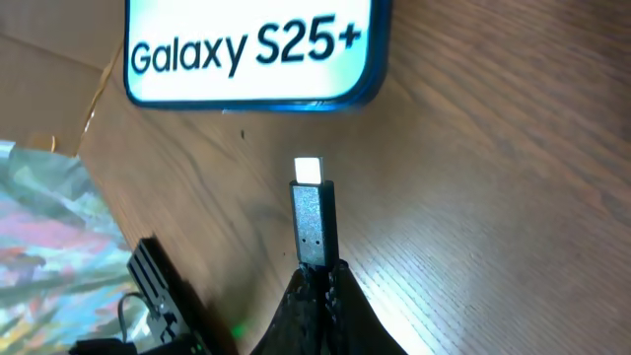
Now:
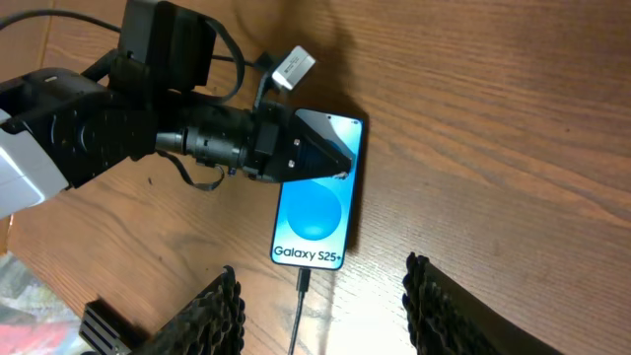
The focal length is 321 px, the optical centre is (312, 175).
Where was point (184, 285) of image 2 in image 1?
[251, 261]
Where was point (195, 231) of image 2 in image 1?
[281, 208]
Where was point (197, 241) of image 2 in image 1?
[281, 220]
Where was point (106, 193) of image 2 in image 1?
[190, 132]
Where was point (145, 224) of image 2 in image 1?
[224, 179]
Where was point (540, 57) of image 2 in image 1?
out of view
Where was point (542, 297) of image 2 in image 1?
out of view
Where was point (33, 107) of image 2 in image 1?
moved
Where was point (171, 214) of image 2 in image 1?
[257, 179]
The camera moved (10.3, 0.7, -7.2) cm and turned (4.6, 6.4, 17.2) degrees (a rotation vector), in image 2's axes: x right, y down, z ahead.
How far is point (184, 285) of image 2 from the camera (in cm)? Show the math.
In image 1: (251, 261)
Lens distortion: small
Corrected for the turn = (251, 261) rotated by (-4.6, -6.4, -17.2) degrees = (245, 312)
Parallax in x = 245 - 184 = 61 px
Pixels from centre = 245 - 312 = -67 px
Depth = (focal length × move right - pixels from centre × move ahead) / parallax = (321 × 10.3 - (-67) × (-7.2)) / 61 = (3306.3 - 482.4) / 61 = 2823.9 / 61 = 46.3 cm
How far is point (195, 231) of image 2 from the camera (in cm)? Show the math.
In image 1: (281, 208)
Lens distortion: small
Corrected for the turn = (281, 208) rotated by (-4.6, -6.4, -17.2) degrees = (260, 248)
Parallax in x = 260 - 195 = 65 px
Pixels from centre = 260 - 312 = -52 px
Depth = (focal length × move right - pixels from centre × move ahead) / parallax = (321 × 10.3 - (-52) × (-7.2)) / 65 = (3306.3 - 374.4) / 65 = 2931.9 / 65 = 45.1 cm
